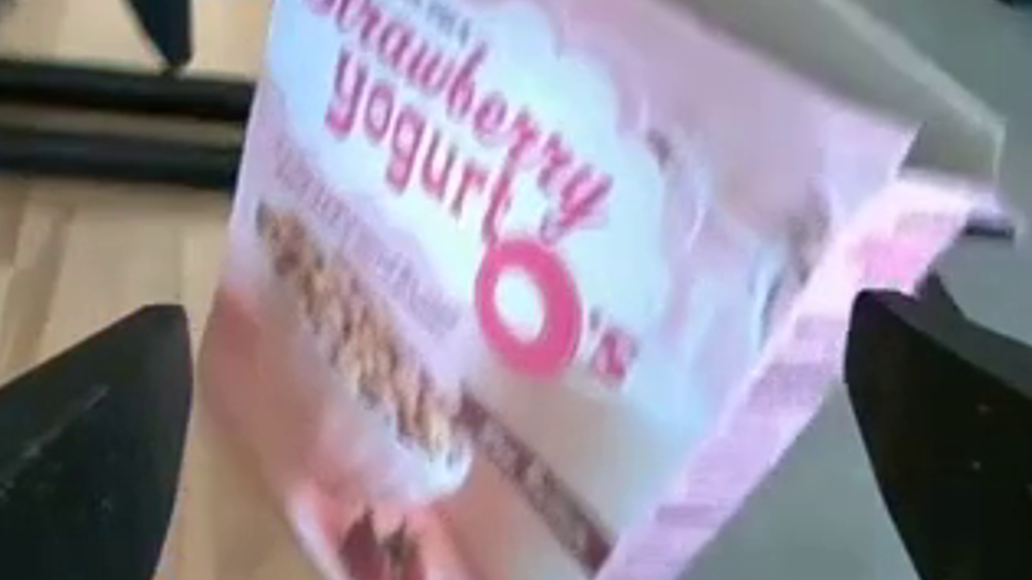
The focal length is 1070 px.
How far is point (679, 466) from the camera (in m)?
0.264
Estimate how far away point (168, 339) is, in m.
0.099
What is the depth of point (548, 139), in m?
0.273
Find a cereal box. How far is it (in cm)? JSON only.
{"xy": [604, 152], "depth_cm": 26.0}
